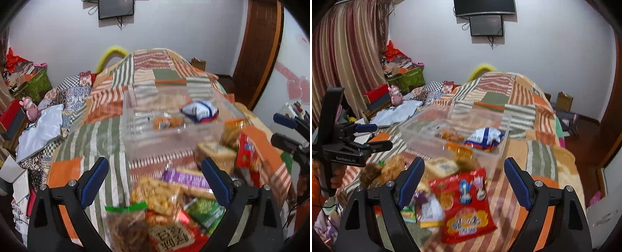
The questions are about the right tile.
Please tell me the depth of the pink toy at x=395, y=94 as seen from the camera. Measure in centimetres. 99.9 cm.
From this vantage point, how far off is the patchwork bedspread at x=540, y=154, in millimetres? 257 mm.
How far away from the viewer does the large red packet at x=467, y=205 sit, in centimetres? 14.9 cm.
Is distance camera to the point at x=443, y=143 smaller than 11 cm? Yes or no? No.
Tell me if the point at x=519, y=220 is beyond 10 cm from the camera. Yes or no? Yes.
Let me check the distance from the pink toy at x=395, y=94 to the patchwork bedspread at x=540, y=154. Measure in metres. 1.203 m.
